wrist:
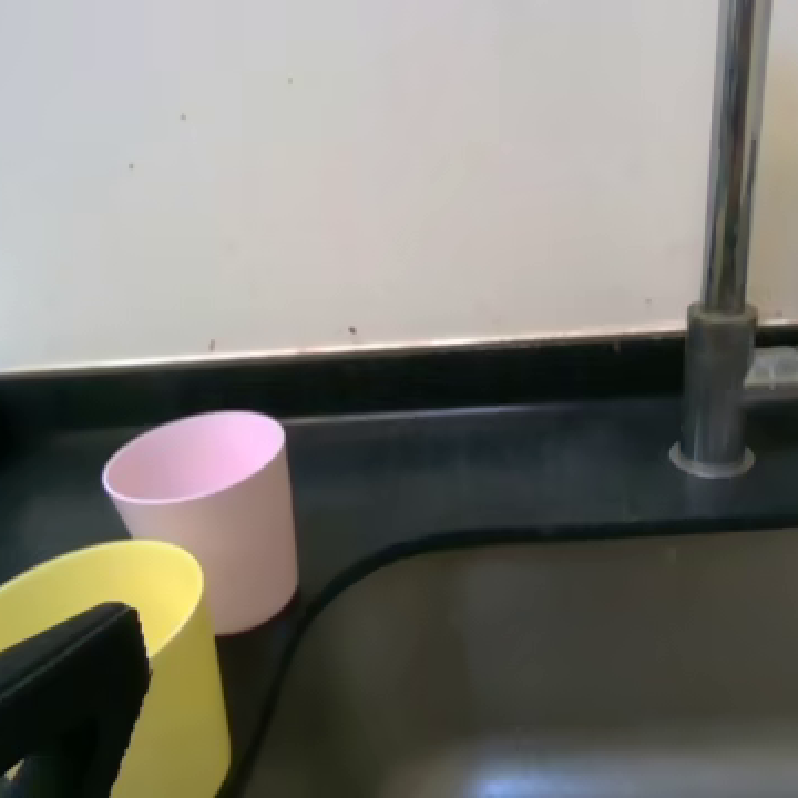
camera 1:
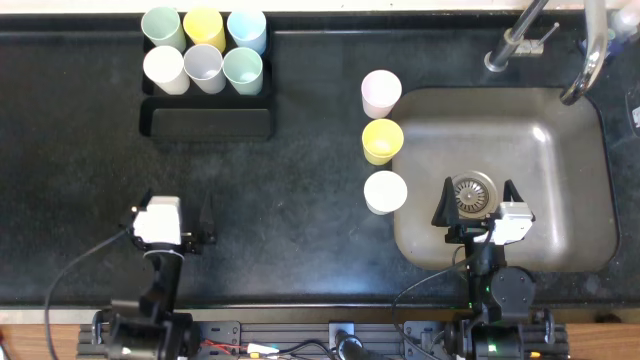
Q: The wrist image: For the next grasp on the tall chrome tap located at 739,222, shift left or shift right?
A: right
